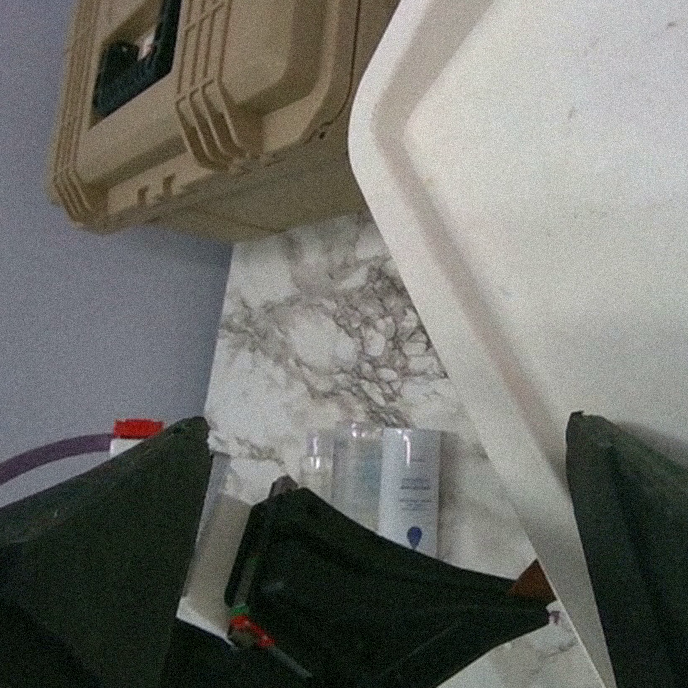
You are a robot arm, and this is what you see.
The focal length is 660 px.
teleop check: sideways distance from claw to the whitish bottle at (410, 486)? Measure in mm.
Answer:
2 mm to the right
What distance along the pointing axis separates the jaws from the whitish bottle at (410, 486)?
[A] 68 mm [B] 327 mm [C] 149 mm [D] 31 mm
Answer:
[C]
